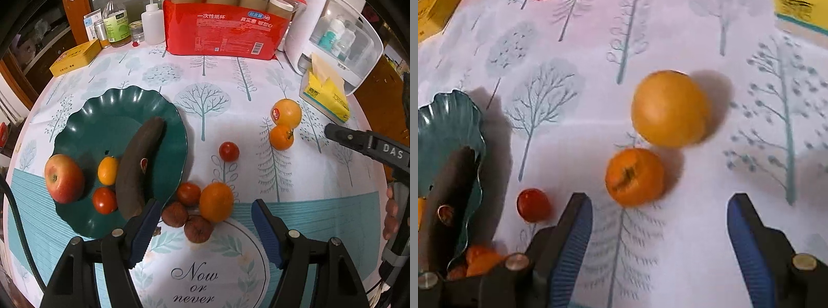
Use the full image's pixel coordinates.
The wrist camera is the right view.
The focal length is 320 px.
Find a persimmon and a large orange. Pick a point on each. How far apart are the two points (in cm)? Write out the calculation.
Persimmon: at (634, 175), depth ≈ 19.4 cm
Large orange: at (670, 107), depth ≈ 19.4 cm
Offset across the image ≈ 4.7 cm
Depth offset = 19.4 - 19.4 = 0.0 cm
Distance = √(offset across the image² + depth offset²) = √(4.7² + 0.0²) = 4.7 cm
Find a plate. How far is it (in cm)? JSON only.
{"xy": [433, 138], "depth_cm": 34.0}
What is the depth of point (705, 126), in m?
0.207
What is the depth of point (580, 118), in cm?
27.2
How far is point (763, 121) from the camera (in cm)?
21.5
